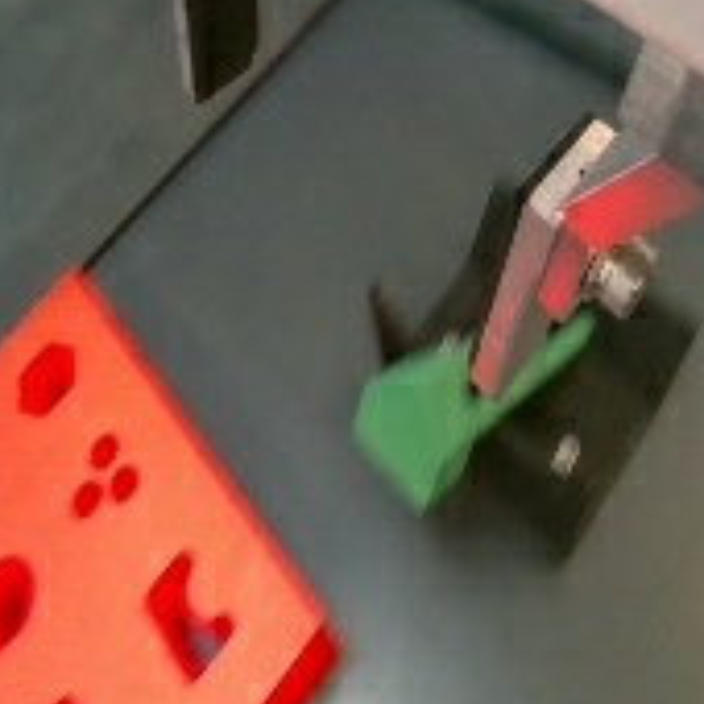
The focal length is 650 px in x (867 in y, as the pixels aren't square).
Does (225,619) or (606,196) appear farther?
(225,619)

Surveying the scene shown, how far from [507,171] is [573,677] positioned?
0.231m

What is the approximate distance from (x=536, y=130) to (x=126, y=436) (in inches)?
11.68

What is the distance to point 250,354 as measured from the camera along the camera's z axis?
1.326 feet

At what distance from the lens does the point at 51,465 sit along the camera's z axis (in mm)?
337

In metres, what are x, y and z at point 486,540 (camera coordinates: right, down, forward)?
(0.068, 0.072, 0.340)

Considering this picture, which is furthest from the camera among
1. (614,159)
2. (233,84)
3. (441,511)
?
(233,84)

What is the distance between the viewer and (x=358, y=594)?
33.9cm

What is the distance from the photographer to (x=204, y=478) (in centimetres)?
32.1

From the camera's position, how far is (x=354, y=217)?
43.1cm

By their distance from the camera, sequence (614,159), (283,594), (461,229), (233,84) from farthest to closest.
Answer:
(233,84) → (461,229) → (283,594) → (614,159)

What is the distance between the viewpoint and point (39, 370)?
1.221 ft

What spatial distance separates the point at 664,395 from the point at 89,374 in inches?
12.27

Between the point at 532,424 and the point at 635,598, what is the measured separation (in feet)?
0.254

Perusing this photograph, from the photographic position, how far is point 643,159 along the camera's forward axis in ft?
0.310

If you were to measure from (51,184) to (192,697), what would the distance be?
0.937 ft

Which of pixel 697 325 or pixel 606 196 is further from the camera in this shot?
pixel 697 325

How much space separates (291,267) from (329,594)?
0.162 m

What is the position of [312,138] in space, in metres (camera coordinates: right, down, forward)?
(-0.029, -0.115, 0.463)

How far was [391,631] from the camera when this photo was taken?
12.99 inches

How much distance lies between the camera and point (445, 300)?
1.272 feet

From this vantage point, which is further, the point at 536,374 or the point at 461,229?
the point at 461,229

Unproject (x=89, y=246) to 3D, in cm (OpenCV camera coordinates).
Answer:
(-18.7, -5.6, 44.6)
